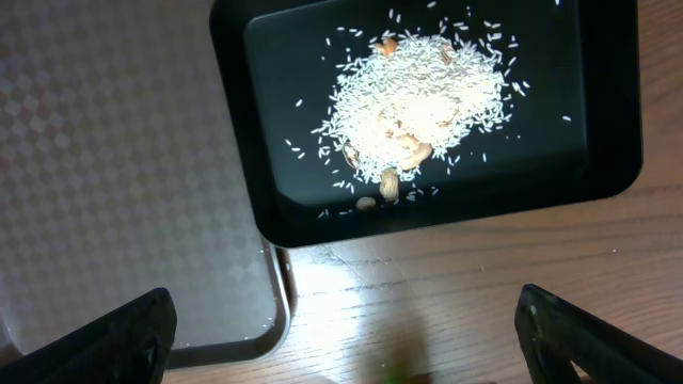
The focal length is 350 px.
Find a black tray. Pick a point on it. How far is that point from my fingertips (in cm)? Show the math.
Where the fingertips would meet: at (337, 317), depth: about 9.5 cm
Black tray: at (560, 161), depth: about 27.0 cm
Ahead = object depth - fingertip depth = 27.0 - 9.5 = 17.5 cm
Right of the fingertips: about 17.5 cm
Down from the fingertips: about -5.8 cm
Straight-line distance = sqrt(ahead^2 + right^2 + down^2) = sqrt(17.5^2 + 17.5^2 + (-5.8)^2) = 25.4 cm
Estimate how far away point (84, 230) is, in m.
0.310
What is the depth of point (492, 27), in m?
0.255
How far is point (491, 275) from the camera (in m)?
0.293
